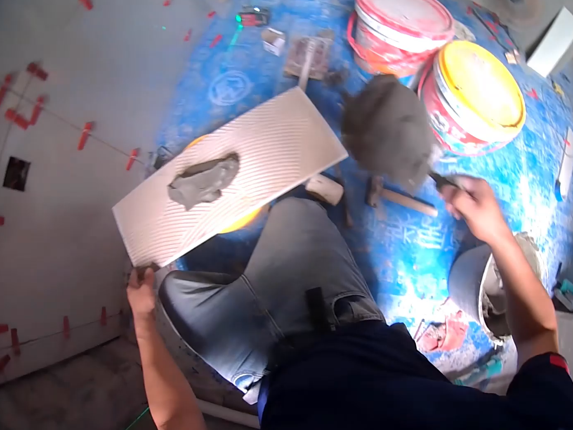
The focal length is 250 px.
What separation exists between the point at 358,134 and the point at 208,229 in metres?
0.39

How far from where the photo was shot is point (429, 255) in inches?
29.14

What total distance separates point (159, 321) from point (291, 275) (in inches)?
22.13

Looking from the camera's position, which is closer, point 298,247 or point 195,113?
point 298,247

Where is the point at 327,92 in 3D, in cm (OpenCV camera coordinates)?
(12.7, -39.1, 73.2)

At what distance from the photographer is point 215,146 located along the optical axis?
1.874 ft

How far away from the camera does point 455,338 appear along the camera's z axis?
66.8 centimetres

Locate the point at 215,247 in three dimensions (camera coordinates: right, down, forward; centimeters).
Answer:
(-22.4, 10.1, 77.9)

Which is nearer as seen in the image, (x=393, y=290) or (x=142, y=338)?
(x=142, y=338)

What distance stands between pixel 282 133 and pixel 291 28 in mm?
692

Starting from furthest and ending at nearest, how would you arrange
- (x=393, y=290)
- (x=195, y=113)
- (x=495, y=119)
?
(x=195, y=113), (x=393, y=290), (x=495, y=119)

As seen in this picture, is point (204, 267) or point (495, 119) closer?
point (495, 119)

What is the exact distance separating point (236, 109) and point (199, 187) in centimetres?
48.6

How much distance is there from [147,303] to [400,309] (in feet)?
2.40

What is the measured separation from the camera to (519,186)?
73.2 cm

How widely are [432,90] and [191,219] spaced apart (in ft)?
2.42

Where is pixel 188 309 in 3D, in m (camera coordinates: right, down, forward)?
(-0.215, 0.206, 0.500)

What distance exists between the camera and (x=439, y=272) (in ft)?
2.40

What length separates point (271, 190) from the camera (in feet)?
1.82

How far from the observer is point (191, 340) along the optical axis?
0.49 meters

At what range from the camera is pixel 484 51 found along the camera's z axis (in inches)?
18.52

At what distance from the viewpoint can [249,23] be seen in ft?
2.74

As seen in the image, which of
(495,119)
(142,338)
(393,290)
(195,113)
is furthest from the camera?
(195,113)
